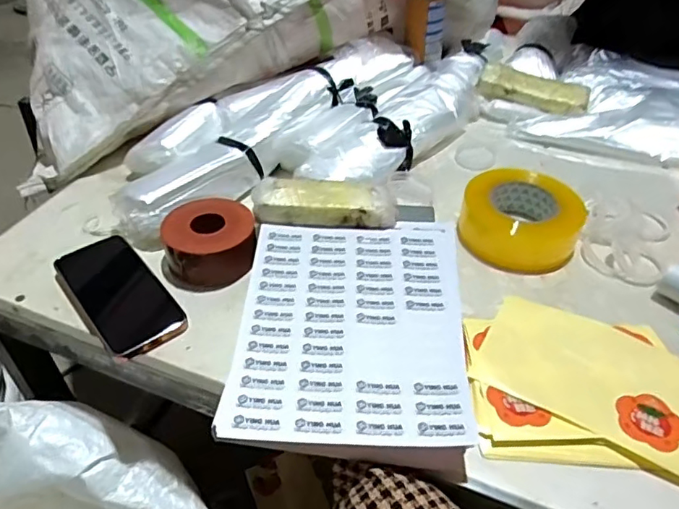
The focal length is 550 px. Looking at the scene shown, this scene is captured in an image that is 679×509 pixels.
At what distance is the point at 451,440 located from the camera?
0.422 meters

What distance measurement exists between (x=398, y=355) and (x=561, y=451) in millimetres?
154

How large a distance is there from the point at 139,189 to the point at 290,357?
0.286 meters

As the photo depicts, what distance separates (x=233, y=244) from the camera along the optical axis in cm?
58.3

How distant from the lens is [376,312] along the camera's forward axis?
20.52 inches

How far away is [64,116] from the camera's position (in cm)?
75.0

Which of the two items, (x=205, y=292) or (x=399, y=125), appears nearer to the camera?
(x=205, y=292)

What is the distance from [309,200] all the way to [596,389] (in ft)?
1.110

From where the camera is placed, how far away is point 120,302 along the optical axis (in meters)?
0.686

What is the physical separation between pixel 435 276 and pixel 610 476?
230 mm

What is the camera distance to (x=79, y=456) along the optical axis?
1.853ft

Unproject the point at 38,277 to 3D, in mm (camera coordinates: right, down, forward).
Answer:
(-325, 25, 592)

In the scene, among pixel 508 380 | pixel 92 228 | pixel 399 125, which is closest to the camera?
pixel 508 380

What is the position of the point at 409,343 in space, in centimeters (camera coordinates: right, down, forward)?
(6.3, 8.1, 49.4)

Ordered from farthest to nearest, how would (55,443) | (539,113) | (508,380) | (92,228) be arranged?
(539,113), (92,228), (55,443), (508,380)

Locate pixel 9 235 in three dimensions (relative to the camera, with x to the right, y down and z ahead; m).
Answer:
(-0.388, -0.022, 0.644)

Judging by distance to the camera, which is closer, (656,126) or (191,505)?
(191,505)

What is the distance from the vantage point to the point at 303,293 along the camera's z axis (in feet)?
1.762

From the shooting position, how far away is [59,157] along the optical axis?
724 millimetres

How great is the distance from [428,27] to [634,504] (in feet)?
2.409

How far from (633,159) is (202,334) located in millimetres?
645

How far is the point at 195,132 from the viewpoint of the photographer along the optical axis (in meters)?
0.736
